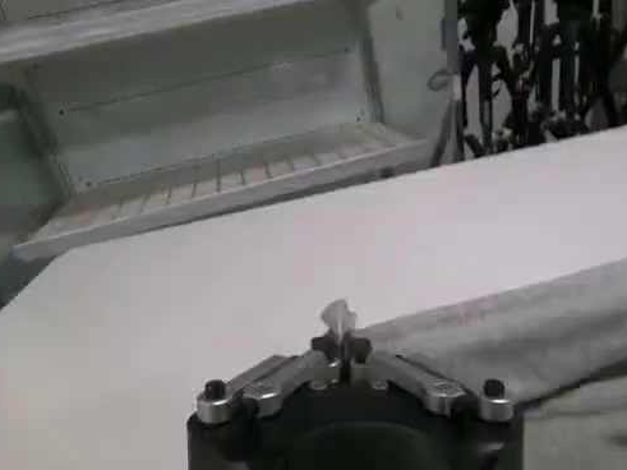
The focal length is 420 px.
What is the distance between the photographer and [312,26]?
116.4 cm

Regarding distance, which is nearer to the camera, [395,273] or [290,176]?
[395,273]

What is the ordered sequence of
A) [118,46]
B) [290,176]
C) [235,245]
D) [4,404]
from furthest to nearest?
[118,46] > [290,176] > [235,245] > [4,404]

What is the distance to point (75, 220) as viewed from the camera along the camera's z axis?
0.943 metres

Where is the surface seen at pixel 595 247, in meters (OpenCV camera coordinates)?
(0.232, 0.010, 0.342)

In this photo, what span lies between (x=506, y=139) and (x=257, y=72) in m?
0.687

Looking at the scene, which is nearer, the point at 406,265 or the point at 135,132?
the point at 406,265

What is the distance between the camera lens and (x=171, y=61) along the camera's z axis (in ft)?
3.678

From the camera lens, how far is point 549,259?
33.8cm

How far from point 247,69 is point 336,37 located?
267mm

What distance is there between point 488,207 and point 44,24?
0.811 m

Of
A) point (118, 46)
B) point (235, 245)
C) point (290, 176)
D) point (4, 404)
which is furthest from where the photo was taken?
point (118, 46)

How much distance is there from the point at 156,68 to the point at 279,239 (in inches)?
34.33

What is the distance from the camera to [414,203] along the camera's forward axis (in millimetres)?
496

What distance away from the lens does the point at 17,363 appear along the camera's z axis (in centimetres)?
34.0

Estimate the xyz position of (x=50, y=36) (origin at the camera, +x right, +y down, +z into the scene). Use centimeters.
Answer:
(-46.8, -35.3, 75.1)

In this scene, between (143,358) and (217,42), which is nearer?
(143,358)

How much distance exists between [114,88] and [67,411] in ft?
3.421

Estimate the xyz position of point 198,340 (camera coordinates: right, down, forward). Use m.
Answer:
(-0.089, 0.082, 0.327)

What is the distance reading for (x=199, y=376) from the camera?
0.945 feet

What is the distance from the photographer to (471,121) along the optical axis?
3.901ft

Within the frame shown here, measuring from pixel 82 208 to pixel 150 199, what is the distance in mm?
200

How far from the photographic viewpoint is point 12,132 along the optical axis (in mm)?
1009
